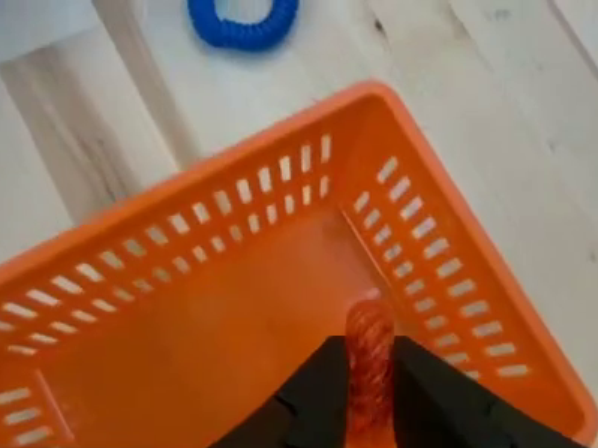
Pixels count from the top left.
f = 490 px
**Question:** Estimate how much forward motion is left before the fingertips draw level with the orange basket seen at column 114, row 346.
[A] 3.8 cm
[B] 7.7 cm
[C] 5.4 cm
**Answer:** C

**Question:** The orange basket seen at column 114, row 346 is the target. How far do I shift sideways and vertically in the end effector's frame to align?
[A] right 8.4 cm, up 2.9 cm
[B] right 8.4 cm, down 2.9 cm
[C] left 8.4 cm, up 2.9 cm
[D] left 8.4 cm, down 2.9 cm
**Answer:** D

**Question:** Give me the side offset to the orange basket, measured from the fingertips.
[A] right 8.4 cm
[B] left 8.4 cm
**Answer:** B

